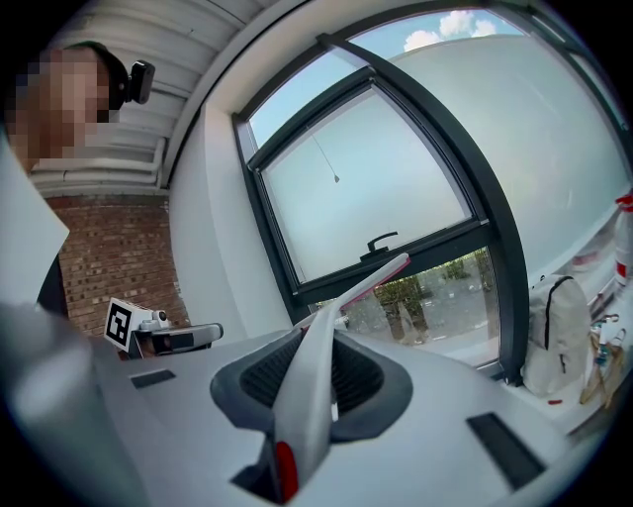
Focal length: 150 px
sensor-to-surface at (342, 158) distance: 0.619 metres
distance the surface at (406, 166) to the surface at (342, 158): 0.287 metres
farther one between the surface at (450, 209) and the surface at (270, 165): the surface at (270, 165)
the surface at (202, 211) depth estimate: 0.622 metres
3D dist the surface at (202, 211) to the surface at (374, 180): 0.815 metres
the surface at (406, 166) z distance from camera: 0.490 metres
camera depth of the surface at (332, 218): 0.680 metres
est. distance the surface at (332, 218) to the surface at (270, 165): 0.555 metres
